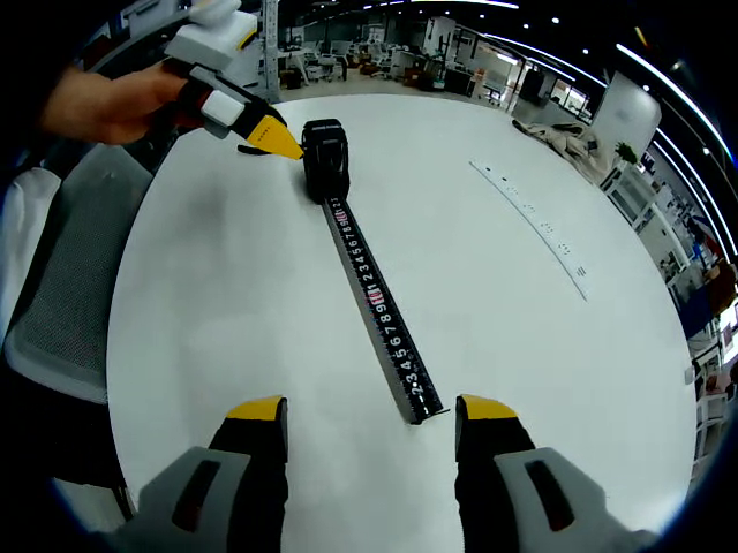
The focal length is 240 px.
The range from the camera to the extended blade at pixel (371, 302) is 193 millimetres.
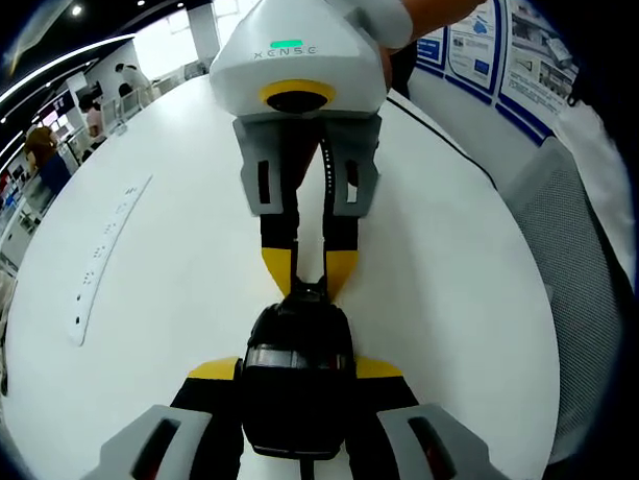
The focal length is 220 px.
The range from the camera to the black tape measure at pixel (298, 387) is 62 millimetres.
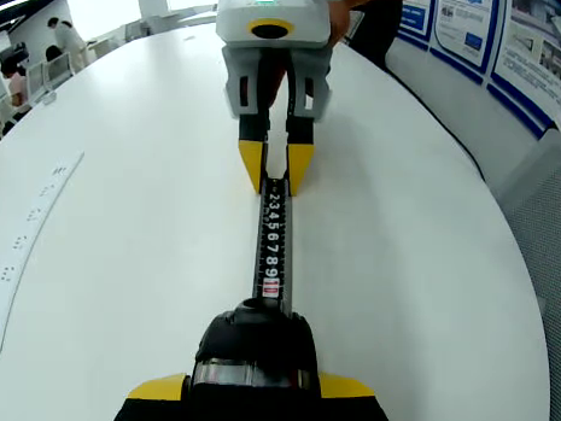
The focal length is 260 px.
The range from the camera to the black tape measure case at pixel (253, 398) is 64 millimetres.
